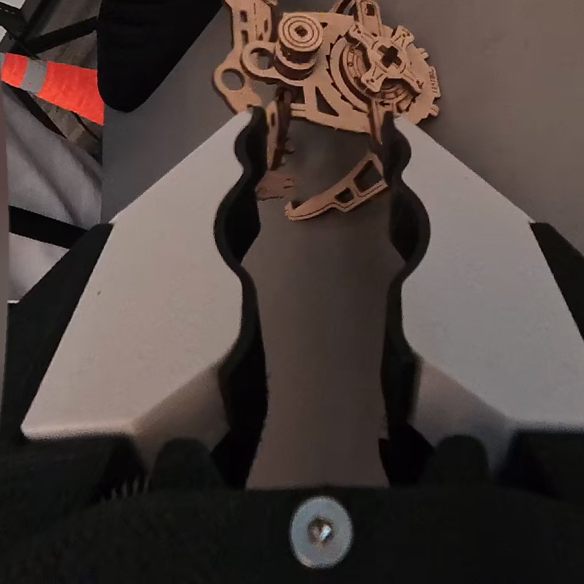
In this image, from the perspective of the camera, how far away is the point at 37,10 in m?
1.748

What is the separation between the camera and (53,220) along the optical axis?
0.362 meters

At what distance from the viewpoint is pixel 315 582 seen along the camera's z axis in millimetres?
55

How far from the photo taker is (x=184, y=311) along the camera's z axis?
0.082 metres

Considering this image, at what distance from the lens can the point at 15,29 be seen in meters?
1.835

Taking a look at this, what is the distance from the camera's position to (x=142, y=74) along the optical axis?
1.075ft

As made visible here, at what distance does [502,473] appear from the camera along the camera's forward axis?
73 mm

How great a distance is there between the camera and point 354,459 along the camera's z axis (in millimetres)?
196

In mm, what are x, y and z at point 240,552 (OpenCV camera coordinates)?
(-4, 22, 57)

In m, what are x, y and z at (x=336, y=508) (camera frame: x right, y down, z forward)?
(0.005, 0.019, 0.059)

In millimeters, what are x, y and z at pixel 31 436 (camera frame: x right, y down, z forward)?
(-30, 15, 71)

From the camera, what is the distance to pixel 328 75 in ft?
0.499
